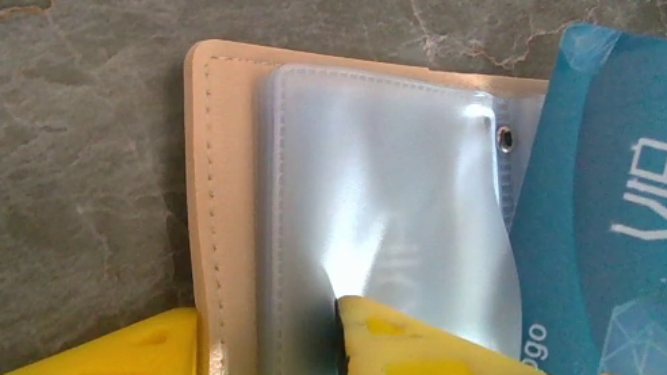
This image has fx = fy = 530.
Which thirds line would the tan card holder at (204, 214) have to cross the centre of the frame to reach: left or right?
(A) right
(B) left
(A)
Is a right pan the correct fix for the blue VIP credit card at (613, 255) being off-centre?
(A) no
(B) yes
(B)
